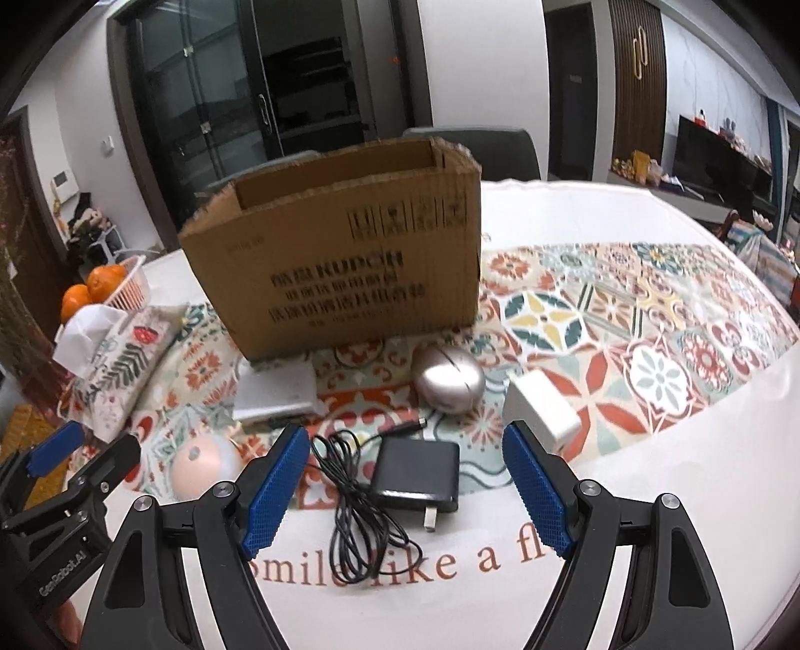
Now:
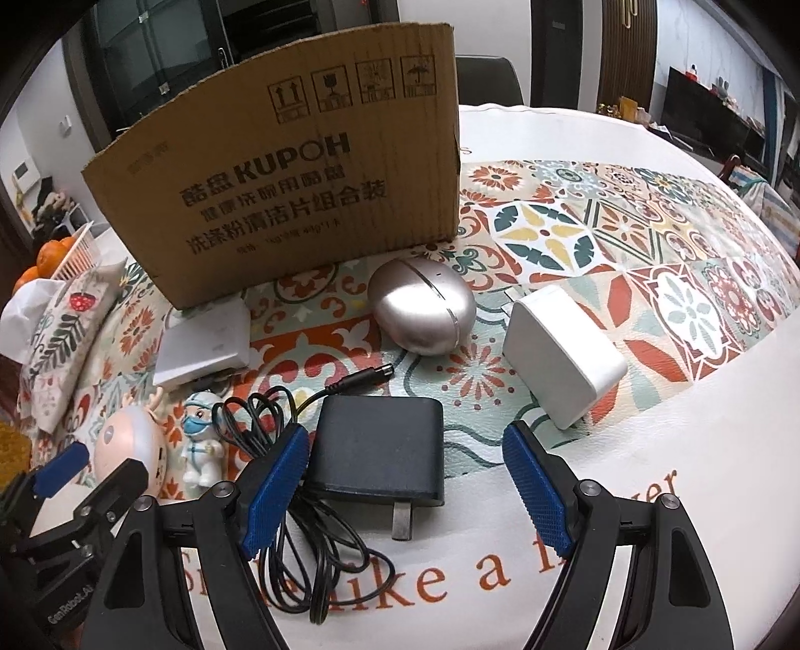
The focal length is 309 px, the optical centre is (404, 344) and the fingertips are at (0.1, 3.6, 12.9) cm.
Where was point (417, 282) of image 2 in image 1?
[445, 362]
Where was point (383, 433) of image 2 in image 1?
[421, 461]
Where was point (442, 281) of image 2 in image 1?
[462, 363]
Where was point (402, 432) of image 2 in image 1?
[431, 461]
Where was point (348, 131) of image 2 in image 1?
[402, 250]
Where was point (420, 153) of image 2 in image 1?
[452, 266]
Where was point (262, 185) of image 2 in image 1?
[336, 280]
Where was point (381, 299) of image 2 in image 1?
[421, 374]
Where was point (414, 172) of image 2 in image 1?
[447, 279]
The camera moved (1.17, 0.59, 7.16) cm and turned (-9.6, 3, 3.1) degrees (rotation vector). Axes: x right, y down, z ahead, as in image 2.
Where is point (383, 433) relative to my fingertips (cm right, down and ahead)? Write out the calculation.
Same point in image 1: (421, 461)
Lens distortion: too large to triangulate
Estimated depth ≈ 11.1 cm
Right of the camera = (x - centre x) · depth / focal length = (383 - 404) · 11.1 / 309 = -0.8 cm
Down from the camera = (y - centre y) · depth / focal length = (433 - 344) · 11.1 / 309 = 3.2 cm
From the fingertips = (right, down, depth) - fingertips = (-0.8, 3.2, 11.1) - (0.1, 3.6, 12.9) = (-0.9, -0.4, -1.8) cm
Would the fingertips close on that exact spot? yes
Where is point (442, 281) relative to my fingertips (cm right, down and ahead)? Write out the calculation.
Same point in image 1: (462, 363)
Lens distortion: too large to triangulate
Estimated depth ≈ 15.0 cm
Right of the camera = (x - centre x) · depth / focal length = (442 - 404) · 15.0 / 309 = 1.8 cm
Down from the camera = (y - centre y) · depth / focal length = (281 - 344) · 15.0 / 309 = -3.1 cm
From the fingertips = (right, down, depth) - fingertips = (1.8, -3.1, 15.0) - (0.1, 3.6, 12.9) = (1.7, -6.7, 2.1) cm
Would the fingertips close on that exact spot? no
